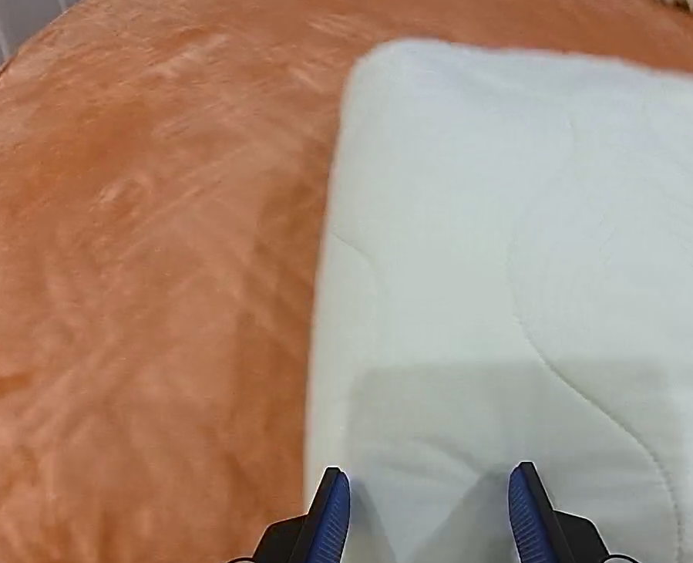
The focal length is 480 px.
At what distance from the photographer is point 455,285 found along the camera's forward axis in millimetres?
138

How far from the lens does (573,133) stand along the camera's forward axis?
16.8 cm

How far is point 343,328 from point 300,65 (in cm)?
37.0

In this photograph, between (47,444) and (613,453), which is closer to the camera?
(613,453)

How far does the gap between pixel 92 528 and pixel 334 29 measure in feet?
1.678

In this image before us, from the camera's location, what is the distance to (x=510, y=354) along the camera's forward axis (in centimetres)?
12.5

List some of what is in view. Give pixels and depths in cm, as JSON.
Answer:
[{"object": "cream quilted jacket", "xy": [580, 270], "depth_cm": 13.6}, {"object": "orange plush bed", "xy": [79, 270], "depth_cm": 27.4}]

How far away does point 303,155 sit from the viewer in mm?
335

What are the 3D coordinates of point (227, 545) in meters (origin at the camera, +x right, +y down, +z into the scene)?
(-0.055, 0.109, 0.177)

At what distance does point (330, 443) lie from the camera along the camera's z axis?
12.5 centimetres

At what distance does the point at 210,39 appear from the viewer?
1.618ft

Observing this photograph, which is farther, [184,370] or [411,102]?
[184,370]

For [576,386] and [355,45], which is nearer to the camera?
[576,386]

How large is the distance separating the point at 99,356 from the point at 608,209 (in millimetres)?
249

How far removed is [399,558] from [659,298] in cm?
11.2

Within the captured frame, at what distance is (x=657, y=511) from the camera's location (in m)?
0.097

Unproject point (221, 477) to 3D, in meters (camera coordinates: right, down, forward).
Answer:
(-0.058, 0.083, 0.194)

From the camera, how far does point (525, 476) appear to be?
0.094 meters
